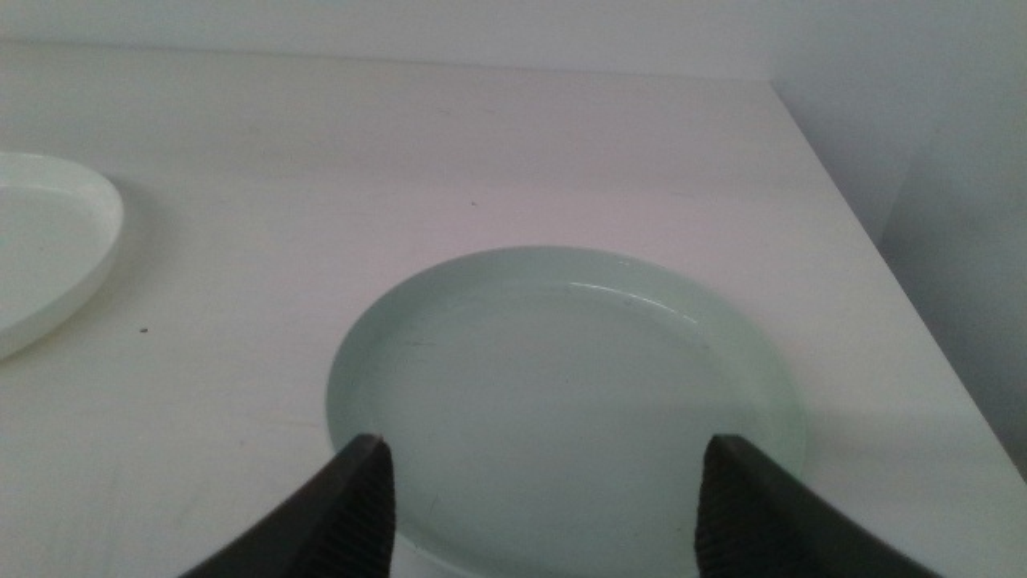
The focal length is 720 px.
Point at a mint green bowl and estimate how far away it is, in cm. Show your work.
Pixel: (560, 386)
Opposite edges: (326, 412), (803, 412)
Size in pixels = 803 - 326 = 477 px
True size ~ 18.8 cm
Distance = focal length * true size / size in pixels = 720 * 18.8 / 477 = 28.4 cm
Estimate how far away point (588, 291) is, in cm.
36.7
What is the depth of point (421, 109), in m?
0.532
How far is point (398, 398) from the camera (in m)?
0.305
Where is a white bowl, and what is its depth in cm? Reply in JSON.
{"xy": [39, 241], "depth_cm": 37.5}
